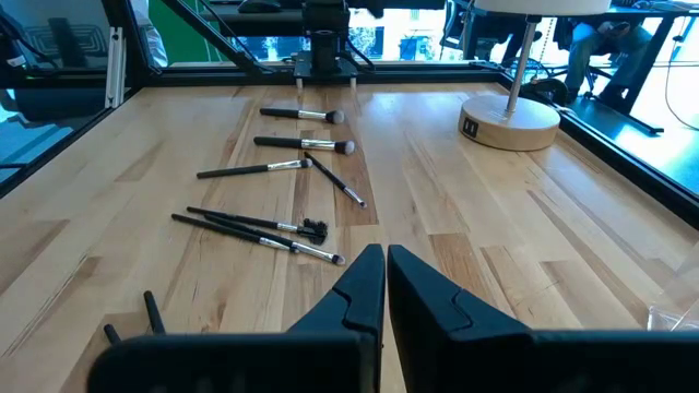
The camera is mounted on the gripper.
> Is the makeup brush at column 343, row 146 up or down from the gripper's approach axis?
down
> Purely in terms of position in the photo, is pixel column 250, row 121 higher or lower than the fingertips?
higher
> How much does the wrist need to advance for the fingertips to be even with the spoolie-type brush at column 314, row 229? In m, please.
approx. 0.213 m
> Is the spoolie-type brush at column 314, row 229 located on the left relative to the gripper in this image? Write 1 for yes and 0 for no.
1
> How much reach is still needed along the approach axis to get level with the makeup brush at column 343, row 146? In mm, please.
approx. 374 mm
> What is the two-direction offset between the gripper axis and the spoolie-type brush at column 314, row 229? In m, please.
0.051 m left, then 0.093 m down
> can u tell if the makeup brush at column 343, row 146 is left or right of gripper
left
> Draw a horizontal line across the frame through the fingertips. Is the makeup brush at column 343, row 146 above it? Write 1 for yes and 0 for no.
1
